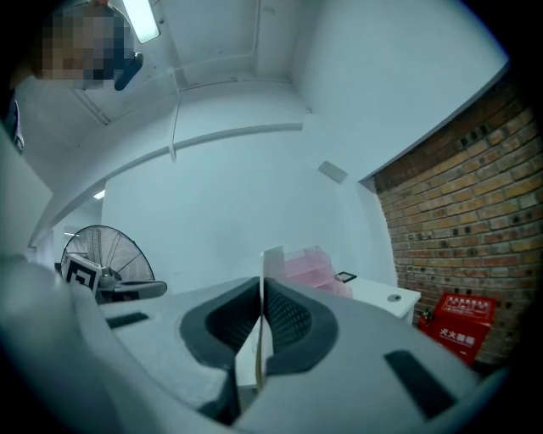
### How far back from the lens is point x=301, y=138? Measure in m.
1.054 m

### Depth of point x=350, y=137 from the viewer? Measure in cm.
75.6 cm

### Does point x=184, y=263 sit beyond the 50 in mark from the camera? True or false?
false

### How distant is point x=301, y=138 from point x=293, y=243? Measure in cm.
93.4 cm

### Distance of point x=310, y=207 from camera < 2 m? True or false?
true

